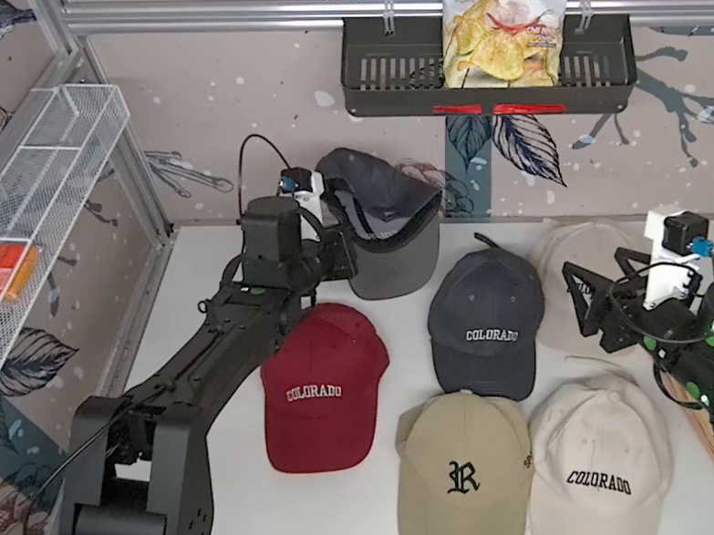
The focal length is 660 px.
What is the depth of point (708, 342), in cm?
54.2
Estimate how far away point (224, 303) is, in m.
0.671
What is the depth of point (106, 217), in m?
1.114
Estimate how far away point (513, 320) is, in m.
0.976
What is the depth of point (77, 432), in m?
0.484
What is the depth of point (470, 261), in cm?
103.2
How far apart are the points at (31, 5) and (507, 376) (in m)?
0.851
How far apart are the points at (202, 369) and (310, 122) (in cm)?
66.1
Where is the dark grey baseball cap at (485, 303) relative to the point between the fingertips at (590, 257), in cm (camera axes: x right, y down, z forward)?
-9.7, 6.1, 25.0
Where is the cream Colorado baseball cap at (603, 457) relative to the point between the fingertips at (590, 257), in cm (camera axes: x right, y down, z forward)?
5.1, 25.8, 15.4
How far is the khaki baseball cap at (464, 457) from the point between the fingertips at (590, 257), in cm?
32.0
